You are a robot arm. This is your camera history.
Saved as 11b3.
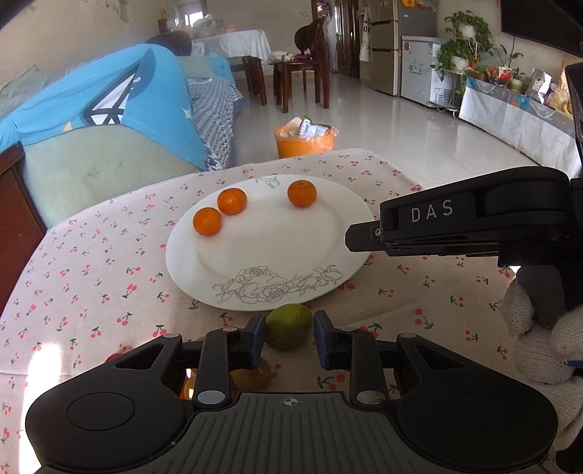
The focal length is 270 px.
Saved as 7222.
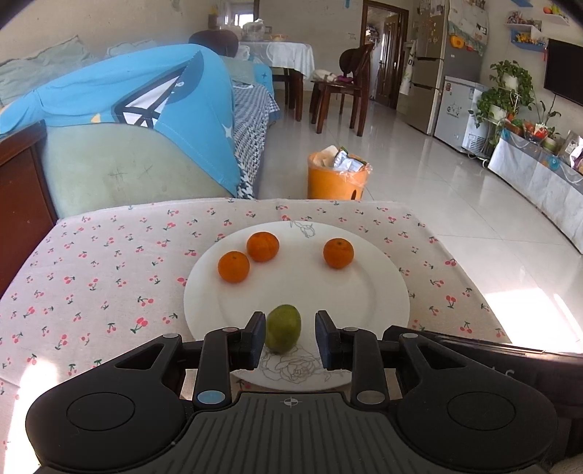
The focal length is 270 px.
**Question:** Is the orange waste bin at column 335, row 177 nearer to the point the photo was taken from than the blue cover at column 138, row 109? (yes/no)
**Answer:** No.

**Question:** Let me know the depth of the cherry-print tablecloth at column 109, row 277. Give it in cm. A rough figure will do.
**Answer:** Approx. 25 centimetres.

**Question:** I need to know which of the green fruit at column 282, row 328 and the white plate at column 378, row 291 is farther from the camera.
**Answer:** The white plate.

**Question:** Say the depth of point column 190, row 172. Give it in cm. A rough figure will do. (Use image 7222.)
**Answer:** Approx. 34 centimetres.

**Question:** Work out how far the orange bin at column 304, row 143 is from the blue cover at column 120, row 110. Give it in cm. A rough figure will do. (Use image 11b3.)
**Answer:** Approx. 55 centimetres.

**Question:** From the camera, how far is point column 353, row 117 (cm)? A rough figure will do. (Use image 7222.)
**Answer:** Approx. 216 centimetres.

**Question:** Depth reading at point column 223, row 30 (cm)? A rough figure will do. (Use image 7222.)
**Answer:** Approx. 142 centimetres.

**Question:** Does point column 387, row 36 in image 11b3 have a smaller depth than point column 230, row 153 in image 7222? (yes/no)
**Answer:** No.

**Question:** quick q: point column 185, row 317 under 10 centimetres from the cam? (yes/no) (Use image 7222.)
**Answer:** No.

